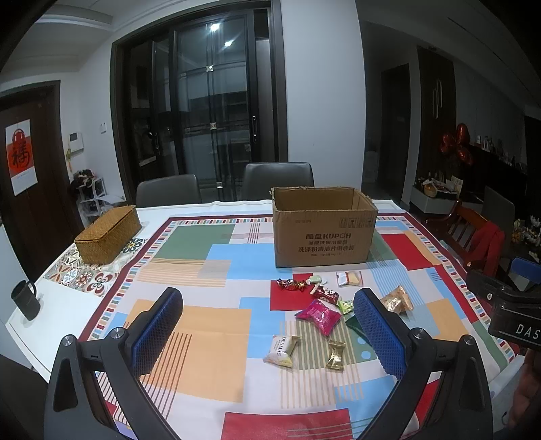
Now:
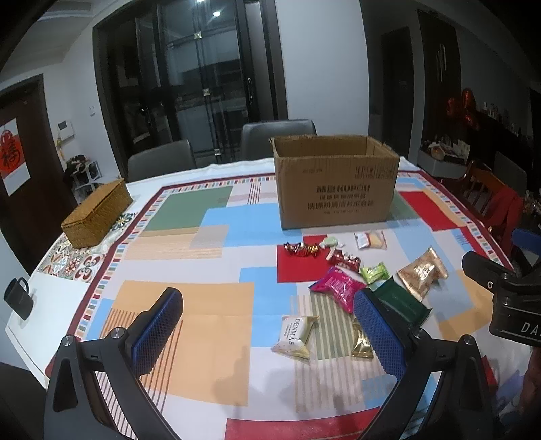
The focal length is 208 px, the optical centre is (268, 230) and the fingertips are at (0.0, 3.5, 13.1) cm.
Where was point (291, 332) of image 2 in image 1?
[279, 346]
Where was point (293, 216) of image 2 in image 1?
[286, 257]
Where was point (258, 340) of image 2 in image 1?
[252, 353]
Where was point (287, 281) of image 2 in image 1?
[278, 309]
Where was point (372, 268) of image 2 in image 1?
[347, 301]
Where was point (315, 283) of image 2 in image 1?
[300, 312]
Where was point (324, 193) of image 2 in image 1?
[312, 239]
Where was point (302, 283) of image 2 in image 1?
[290, 311]
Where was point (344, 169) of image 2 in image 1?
[329, 220]
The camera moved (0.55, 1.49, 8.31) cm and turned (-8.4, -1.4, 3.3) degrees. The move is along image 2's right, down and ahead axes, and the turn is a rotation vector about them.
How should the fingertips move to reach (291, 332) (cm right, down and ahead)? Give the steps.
In image 1: (279, 346)
Lens distortion: too large to triangulate
Depth: about 21.7 cm
Right of the camera: about 2.6 cm
Down from the camera: about 11.7 cm
From the fingertips = (right, down, depth) - fingertips = (2.6, 11.7, 21.7) - (0.0, 3.5, 13.1) = (2.6, 8.2, 8.6) cm
Would the fingertips close on that exact spot? no
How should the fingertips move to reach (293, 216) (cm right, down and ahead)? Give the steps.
In image 1: (286, 257)
Lens distortion: small
Corrected for the turn = (286, 257) rotated by (8.4, 1.4, -3.3) degrees = (292, 225)
Parallax in y = 225 - 216 = 9 px, too small to triangulate
Depth: about 38.7 cm
Right of the camera: about 4.8 cm
Down from the camera: about -2.5 cm
From the fingertips = (right, down, depth) - fingertips = (4.8, -2.5, 38.7) - (0.0, 3.5, 13.1) = (4.8, -6.0, 25.6) cm
Would the fingertips close on that exact spot? no
